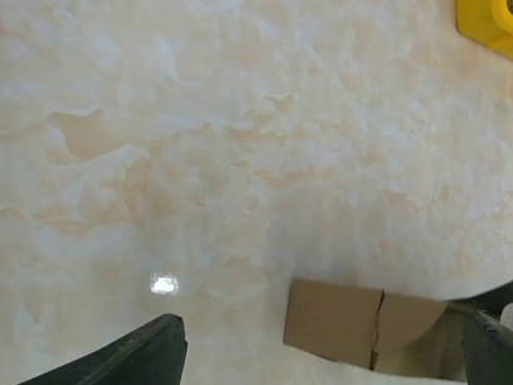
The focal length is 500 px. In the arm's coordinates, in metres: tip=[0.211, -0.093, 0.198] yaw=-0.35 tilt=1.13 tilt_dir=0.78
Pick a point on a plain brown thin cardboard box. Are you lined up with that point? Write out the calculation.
Plain brown thin cardboard box: pixel (389, 333)
Going straight down, the gripper lands at: (112, 315)
Error right in the picture ≈ 0.136 m
Error up in the picture ≈ -0.012 m
Picture right, in the arm's axes = (cos(yaw), sin(yaw)) = (cos(-0.35), sin(-0.35)) = (0.939, -0.343)
Picture up, in the arm's axes = (-sin(yaw), cos(yaw)) = (0.343, 0.939)
Move = error right * picture right + error up * picture up = 0.136 * (0.939, -0.343) + (-0.012) * (0.343, 0.939) = (0.124, -0.058) m
Target = tip + move = (0.211, -0.093) + (0.124, -0.058) = (0.335, -0.151) m
Length of the move = sqrt(0.124^2 + (-0.058)^2) = 0.137 m
Lined up (within 0.02 m)? 0.137 >= 0.02, so no
